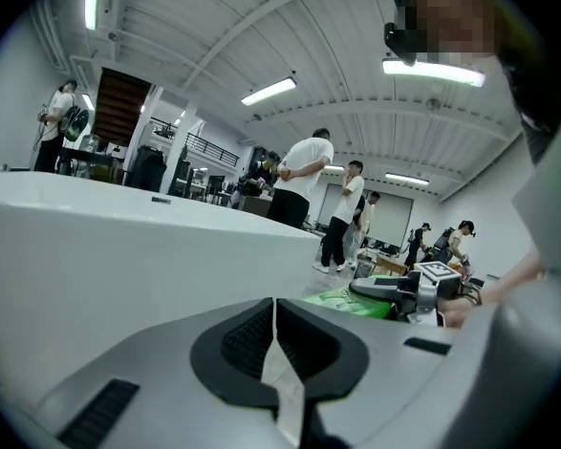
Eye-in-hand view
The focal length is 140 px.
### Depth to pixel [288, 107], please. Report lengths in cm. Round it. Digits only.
272

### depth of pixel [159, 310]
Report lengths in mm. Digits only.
217

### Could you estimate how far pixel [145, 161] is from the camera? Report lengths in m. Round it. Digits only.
2.06

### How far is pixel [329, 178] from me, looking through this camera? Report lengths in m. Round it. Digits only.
5.53

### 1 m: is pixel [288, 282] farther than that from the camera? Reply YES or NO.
NO

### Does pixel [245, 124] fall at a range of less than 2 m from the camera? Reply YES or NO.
NO

